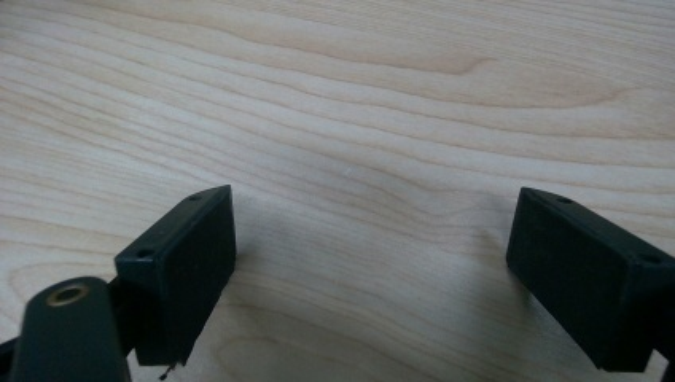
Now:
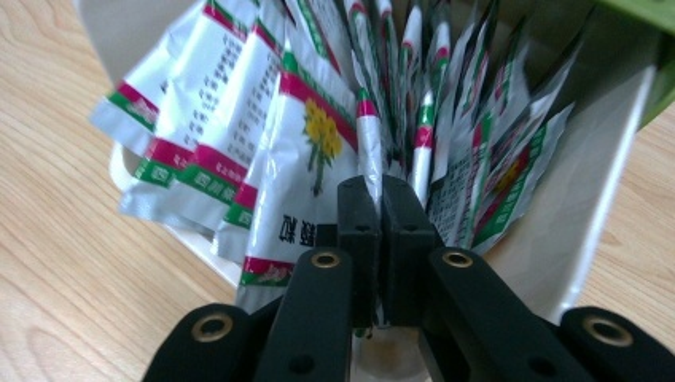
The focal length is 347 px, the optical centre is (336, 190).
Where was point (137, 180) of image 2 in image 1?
out of view
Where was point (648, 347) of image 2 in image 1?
on the gripper
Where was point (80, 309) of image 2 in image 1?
out of view
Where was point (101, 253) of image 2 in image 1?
out of view
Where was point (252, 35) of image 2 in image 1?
out of view
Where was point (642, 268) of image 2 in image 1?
out of view
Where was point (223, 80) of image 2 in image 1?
out of view
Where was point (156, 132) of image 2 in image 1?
out of view
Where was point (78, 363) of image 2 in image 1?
out of view
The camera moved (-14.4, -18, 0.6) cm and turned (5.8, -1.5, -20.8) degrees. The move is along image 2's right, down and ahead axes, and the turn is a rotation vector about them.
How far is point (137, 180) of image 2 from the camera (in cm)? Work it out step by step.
Same point in image 1: out of view, so can't triangulate
Depth by eye ≈ 10.2 cm
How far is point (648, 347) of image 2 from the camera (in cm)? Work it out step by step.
Same point in image 1: it moves with the camera, so can't triangulate
Depth by eye ≈ 5.2 cm
